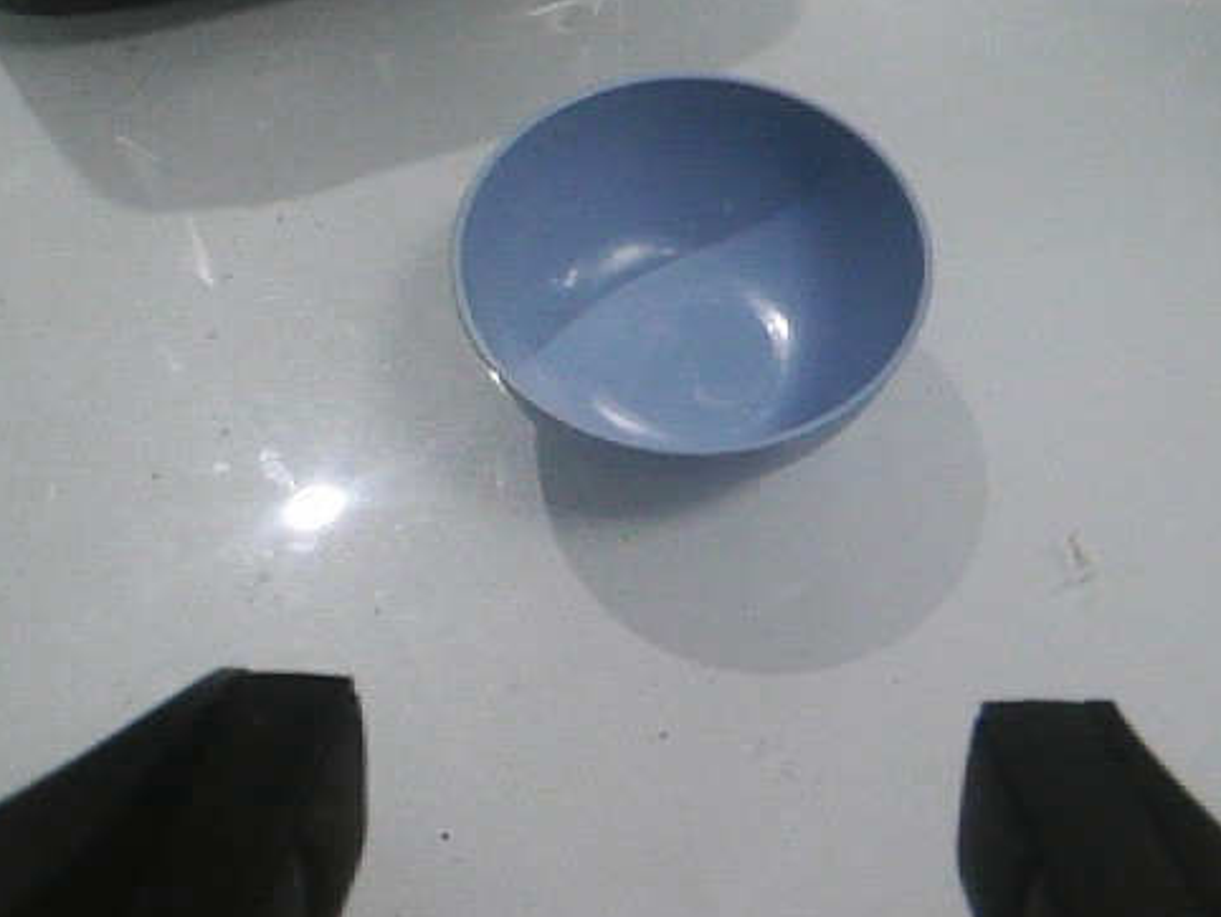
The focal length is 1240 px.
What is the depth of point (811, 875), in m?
0.32
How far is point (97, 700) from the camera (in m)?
0.34
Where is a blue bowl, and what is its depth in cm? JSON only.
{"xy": [692, 257], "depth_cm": 41.0}
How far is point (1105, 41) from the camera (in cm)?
46.8
